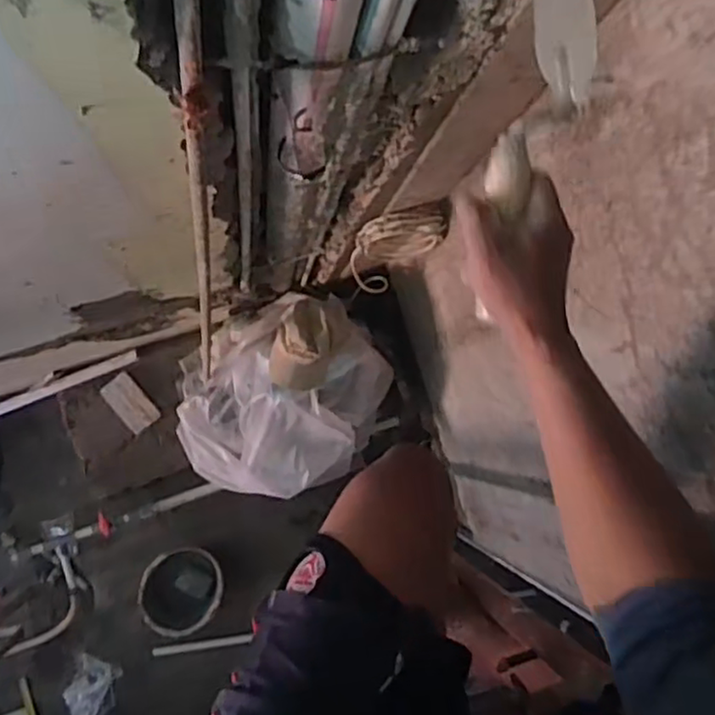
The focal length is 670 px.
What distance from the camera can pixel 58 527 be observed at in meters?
2.135

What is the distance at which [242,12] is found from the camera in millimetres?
596

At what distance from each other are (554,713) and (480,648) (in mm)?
269

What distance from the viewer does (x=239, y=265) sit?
151.8cm

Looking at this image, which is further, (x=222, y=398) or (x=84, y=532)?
(x=84, y=532)

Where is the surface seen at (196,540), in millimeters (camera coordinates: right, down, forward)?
(-563, 640, 2347)

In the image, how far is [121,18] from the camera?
0.516 m

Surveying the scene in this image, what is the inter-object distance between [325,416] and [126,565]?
99.4cm

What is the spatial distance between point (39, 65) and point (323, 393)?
1340mm

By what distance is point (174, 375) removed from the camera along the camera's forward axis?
7.268 feet

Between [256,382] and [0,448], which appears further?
[0,448]

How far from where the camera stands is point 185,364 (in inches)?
87.23

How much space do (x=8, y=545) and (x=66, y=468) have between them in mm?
321

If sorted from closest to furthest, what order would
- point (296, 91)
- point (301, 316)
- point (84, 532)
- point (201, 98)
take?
1. point (201, 98)
2. point (296, 91)
3. point (301, 316)
4. point (84, 532)

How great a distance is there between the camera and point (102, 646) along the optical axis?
2.269 metres

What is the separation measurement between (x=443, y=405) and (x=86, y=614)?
1.386 m

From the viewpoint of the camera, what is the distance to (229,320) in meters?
2.253

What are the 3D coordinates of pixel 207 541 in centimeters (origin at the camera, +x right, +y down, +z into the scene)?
(-52.5, 64.4, 234.9)

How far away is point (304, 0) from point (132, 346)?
1.570 m

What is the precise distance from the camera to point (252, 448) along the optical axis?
1.902 meters

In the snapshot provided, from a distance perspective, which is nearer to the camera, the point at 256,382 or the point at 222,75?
the point at 222,75

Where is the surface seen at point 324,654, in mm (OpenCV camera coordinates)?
(-27, 244, 552)

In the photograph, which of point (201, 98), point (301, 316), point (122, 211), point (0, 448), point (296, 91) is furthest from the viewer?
point (0, 448)
